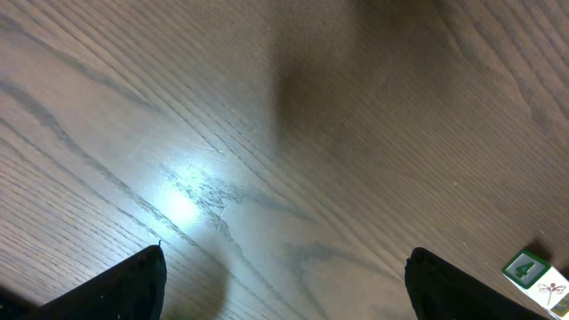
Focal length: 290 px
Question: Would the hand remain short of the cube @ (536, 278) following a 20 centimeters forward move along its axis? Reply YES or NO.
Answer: NO

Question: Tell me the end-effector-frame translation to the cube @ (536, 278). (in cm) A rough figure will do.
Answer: Right by 21 centimeters, down by 12 centimeters, forward by 10 centimeters

